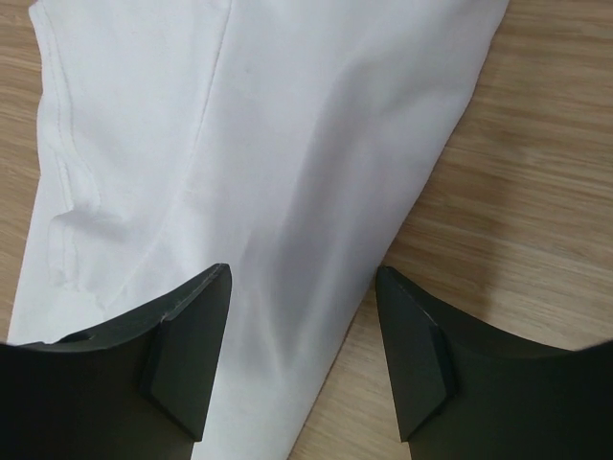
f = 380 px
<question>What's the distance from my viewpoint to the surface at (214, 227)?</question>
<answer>From the lens, the surface at (214, 227) is about 17.3 cm away.</answer>
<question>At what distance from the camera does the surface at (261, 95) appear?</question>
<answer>The depth of the surface at (261, 95) is 15.7 cm.</answer>
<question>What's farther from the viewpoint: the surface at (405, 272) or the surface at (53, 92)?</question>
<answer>In this photo, of the surface at (405, 272) and the surface at (53, 92), the more distant one is the surface at (53, 92).</answer>
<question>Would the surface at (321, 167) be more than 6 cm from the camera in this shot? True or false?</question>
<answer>true</answer>
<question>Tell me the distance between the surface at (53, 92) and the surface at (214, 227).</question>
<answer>distance from the surface at (53, 92) to the surface at (214, 227) is roughly 12.8 cm</answer>
